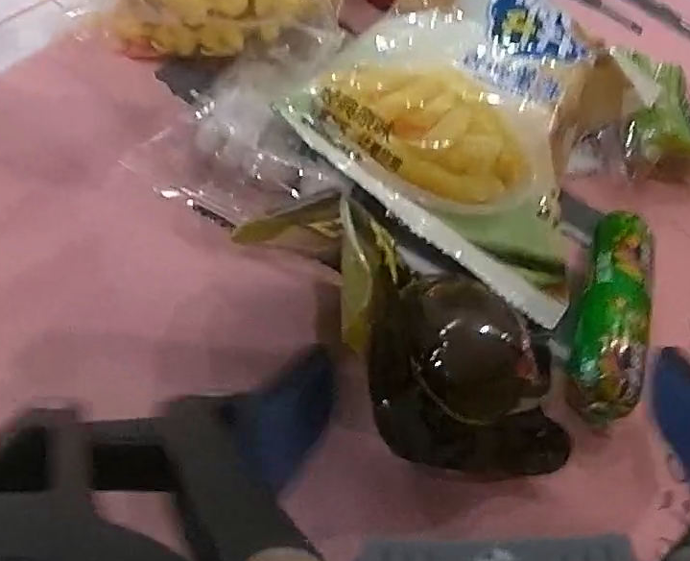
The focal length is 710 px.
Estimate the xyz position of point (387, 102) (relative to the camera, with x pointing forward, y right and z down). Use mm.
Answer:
(202, 11, -51)

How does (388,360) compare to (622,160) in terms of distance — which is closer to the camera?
(388,360)

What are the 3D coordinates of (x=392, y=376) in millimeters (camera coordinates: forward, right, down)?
(135, 9, 18)

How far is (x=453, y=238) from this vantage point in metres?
0.201

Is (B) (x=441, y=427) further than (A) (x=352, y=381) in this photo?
No

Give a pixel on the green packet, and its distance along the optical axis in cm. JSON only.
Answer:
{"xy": [613, 320], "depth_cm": 19.0}

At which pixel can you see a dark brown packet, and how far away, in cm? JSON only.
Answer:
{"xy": [461, 377], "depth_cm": 12.7}

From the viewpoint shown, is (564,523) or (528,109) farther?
(528,109)

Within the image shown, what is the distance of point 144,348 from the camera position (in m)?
0.166

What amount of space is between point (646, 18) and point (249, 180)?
1.039 feet

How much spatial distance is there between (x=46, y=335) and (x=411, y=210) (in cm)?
10.3

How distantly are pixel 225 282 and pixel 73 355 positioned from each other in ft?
0.149

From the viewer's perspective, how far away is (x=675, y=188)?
0.921ft

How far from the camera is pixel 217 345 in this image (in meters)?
0.173

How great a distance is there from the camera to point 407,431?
0.136 m

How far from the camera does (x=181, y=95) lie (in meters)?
0.223

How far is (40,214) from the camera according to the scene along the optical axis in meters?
0.179

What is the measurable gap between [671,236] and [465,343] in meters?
0.170

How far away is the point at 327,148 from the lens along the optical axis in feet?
0.644
